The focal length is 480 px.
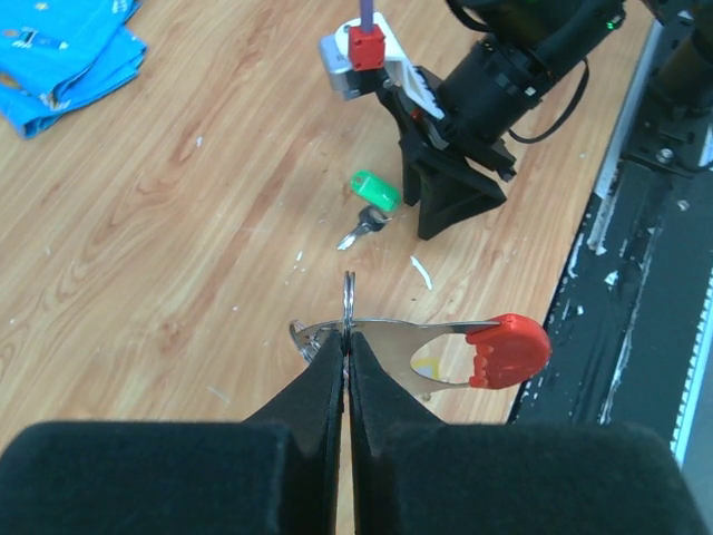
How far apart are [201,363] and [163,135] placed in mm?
225

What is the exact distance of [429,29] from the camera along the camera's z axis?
516 millimetres

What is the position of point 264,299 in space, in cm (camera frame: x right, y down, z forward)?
(-7.8, 2.7, 40.4)

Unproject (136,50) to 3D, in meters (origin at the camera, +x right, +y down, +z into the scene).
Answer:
(-0.223, -0.219, 0.480)

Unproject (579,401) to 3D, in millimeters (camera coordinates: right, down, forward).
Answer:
(179, 108, 385)

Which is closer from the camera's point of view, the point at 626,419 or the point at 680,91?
the point at 626,419

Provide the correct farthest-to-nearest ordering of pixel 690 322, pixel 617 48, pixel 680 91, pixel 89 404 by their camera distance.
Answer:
pixel 617 48 > pixel 680 91 > pixel 690 322 > pixel 89 404

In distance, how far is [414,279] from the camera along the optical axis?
0.42m

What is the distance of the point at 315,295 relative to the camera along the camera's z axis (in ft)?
1.34

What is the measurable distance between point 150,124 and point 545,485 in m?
0.50

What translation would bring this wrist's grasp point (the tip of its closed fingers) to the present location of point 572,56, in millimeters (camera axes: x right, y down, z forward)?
(135, -149, 147)

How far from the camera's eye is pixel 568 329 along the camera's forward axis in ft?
1.34

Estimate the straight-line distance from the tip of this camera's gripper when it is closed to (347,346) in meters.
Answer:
0.02

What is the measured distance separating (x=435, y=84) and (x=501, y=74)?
0.161 ft

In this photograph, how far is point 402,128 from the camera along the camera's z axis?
345mm

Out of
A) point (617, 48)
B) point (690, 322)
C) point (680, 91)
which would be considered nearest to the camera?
point (690, 322)

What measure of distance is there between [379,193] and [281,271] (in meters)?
0.11

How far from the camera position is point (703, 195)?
45.5cm

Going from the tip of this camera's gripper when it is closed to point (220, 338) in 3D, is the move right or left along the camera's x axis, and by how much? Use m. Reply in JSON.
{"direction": "left", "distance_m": 0.108}

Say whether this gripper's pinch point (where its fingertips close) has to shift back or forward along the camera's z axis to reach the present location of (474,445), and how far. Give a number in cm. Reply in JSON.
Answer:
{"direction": "back", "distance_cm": 11.6}

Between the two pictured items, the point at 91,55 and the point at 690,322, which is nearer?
the point at 690,322

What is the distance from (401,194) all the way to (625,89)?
10.61 inches

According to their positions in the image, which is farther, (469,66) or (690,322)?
(690,322)

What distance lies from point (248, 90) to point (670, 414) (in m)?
0.47

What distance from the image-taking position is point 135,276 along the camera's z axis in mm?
406

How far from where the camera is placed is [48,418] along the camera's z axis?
363 millimetres

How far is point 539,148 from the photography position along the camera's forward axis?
0.47m
